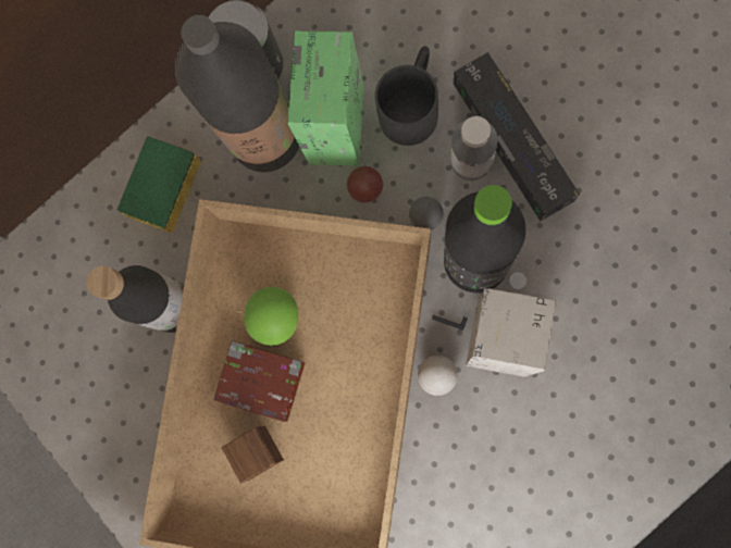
Query: Need to know how much deeper the ball seen at 437,375 is than the bottle seen at 236,92.
Result: 14.6 cm farther.
Query: Need to know how much deeper point 214,371 is than the box seen at 510,333.
Result: 20.9 cm farther.
Query: Is point 295,81 less than 200 cm from the camera?
Result: Yes.
Query: Point 188,109 is how far from the camera?
Result: Estimated at 108.7 cm.
Query: Tell me the distance between the box seen at 510,333 and the bottle seen at 236,92.
Result: Close to 33.9 cm.
Query: Estimate the true distance between the ball seen at 437,375 and point 200,432.
Result: Just about 28.5 cm.
Query: Find the depth of point 512,298.
Result: I'd say 83.0 cm.
